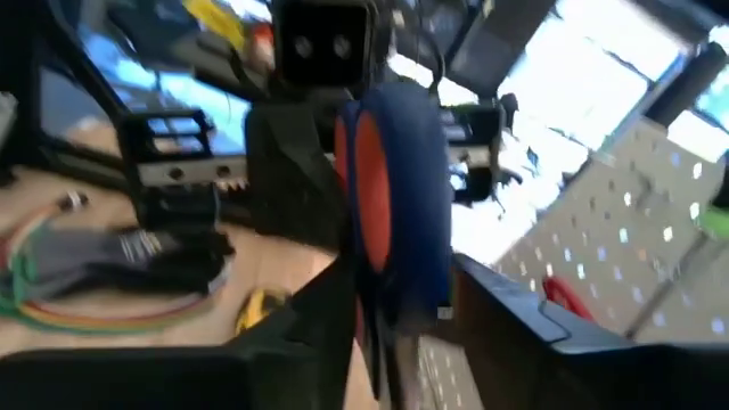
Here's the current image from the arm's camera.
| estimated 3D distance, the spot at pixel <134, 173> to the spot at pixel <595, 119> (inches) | 165.2 |
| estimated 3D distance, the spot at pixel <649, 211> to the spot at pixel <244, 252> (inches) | 20.6 |
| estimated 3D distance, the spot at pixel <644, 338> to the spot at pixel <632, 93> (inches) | 160.0 |
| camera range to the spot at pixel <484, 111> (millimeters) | 193 |
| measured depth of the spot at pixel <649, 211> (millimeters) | 315 |
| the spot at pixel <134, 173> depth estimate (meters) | 0.163 |
